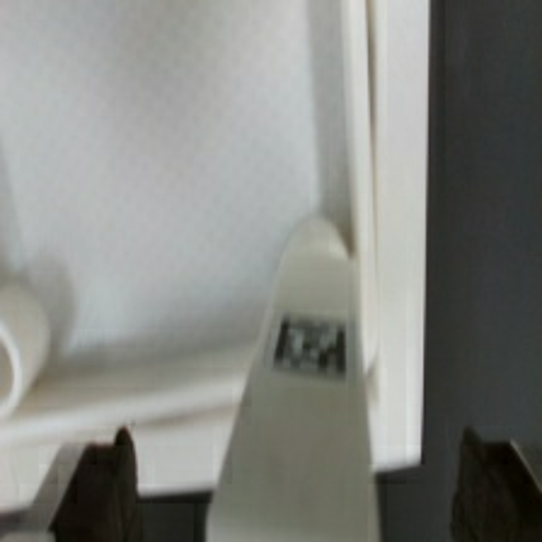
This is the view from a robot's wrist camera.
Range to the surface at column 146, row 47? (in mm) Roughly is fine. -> 183 millimetres
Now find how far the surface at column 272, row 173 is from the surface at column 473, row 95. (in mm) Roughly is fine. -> 98 millimetres
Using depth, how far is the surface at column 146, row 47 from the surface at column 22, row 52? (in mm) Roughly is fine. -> 61 millimetres
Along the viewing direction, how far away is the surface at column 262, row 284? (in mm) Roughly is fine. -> 202 millimetres
